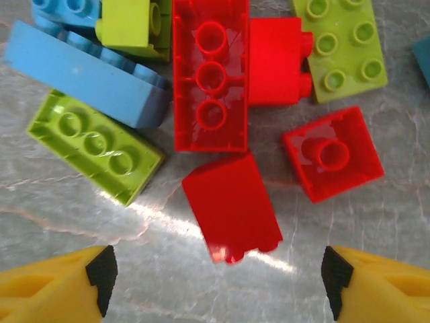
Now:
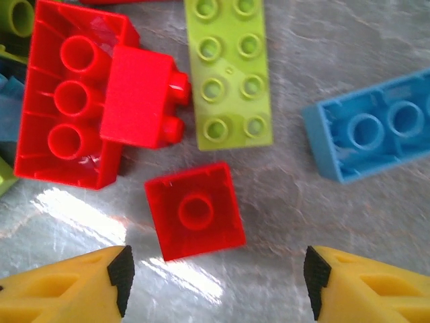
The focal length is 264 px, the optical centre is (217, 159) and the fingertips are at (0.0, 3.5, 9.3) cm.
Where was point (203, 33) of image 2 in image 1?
out of view
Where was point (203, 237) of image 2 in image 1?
[342, 177]
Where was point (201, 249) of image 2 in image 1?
[343, 187]
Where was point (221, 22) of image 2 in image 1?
out of view
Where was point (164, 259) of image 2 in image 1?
[313, 202]
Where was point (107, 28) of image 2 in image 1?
[228, 11]
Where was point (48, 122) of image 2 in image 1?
[188, 103]
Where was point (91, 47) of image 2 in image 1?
[220, 29]
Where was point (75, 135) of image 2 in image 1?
[217, 108]
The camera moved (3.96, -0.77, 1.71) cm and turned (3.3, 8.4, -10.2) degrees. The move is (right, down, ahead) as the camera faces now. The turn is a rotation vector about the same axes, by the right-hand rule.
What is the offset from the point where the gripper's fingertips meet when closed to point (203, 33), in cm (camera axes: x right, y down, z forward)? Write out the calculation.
Match in image 1: out of view, so can't triangulate
Estimated depth ~ 10.6 cm
Right of the camera = (x - centre x) * depth / focal length = (203 - 217) * 10.6 / 264 = -0.6 cm
Down from the camera = (y - centre y) * depth / focal length = (33 - 159) * 10.6 / 264 = -5.1 cm
From the fingertips = (right, down, depth) - fingertips = (-0.6, -5.1, 10.6) - (0.0, 3.5, 9.3) = (-0.6, -8.6, 1.3) cm
Between the fingers? no
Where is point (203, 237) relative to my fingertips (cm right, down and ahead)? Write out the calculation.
Match in image 1: (342, 177)
Lens distortion: small
Corrected for the turn = (342, 177) rotated by (-3.3, -8.4, 10.2) degrees = (292, 208)
Disparity in x = 292 - 203 = 89 px
Pixels from centre = 292 - 217 = 75 px
Depth = (focal length * move right - pixels from centre * move ahead) / disparity = (264 * 3.96 - 75 * 1.71) / 89 = (1045.44 - 128.25) / 89 = 917.19 / 89 = 10.3 cm
Right of the camera = (x - centre x) * depth / focal length = (203 - 217) * 10.3 / 264 = -0.5 cm
Down from the camera = (y - centre y) * depth / focal length = (237 - 159) * 10.3 / 264 = 3.0 cm
From the fingertips = (right, down, depth) - fingertips = (-0.5, 3.0, 10.3) - (0.0, 3.5, 9.3) = (-0.5, -0.5, 1.0) cm
Between the fingers? maybe
